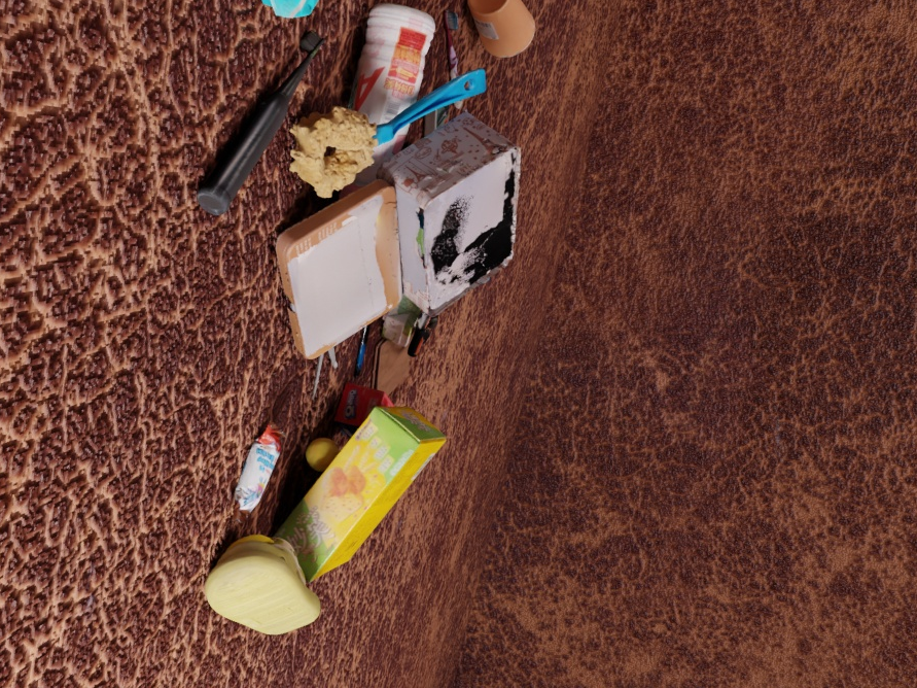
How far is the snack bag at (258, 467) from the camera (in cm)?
95.1
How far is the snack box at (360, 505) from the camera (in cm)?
112.4
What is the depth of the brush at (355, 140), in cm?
90.2
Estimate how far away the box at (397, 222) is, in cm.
96.0
